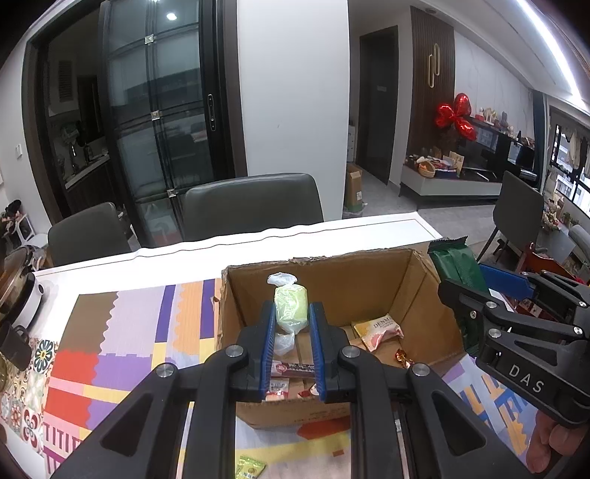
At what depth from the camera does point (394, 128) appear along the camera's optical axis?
2.33 m

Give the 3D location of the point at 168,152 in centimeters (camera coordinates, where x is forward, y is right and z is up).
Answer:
(116.4, -75.9, 53.7)

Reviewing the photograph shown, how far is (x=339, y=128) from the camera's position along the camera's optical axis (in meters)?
1.21

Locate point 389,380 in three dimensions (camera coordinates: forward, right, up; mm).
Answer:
(61, 32, -46)

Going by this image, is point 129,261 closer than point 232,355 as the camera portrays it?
No

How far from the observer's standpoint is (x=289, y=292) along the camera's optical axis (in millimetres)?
125

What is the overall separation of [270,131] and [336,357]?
4.082ft

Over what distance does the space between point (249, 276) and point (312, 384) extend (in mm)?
165

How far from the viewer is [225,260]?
489 mm

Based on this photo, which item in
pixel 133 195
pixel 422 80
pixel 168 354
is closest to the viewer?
pixel 168 354

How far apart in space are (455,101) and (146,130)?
3.02 metres

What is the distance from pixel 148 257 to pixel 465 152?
3.23 metres

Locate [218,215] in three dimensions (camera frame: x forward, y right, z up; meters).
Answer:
(0.581, -0.200, 0.064)

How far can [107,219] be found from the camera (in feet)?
1.81

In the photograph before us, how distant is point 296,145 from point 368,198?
1.46m

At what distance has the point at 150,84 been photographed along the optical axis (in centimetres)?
87.7

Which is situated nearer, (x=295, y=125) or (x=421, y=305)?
(x=421, y=305)

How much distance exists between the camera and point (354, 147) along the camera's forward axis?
3377 mm

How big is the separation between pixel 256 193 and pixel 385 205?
203.0 cm

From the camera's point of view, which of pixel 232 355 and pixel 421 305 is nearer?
pixel 232 355

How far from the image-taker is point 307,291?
27.5 cm

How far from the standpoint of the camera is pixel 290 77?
0.98 meters

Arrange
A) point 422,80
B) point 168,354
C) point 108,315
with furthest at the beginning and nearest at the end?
1. point 422,80
2. point 108,315
3. point 168,354
